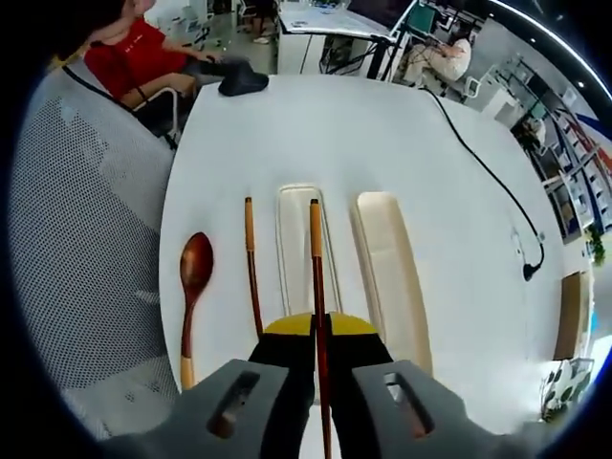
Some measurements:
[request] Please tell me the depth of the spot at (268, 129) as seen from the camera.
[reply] Approximately 27.4 cm.
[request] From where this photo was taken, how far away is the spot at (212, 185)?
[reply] 22.6 cm, roughly.
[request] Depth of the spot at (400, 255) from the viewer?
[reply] Roughly 20.7 cm.
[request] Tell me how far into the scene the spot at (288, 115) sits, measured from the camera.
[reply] 29.4 cm, roughly.
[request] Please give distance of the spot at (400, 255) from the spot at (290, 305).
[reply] Straight line: 12.7 cm.
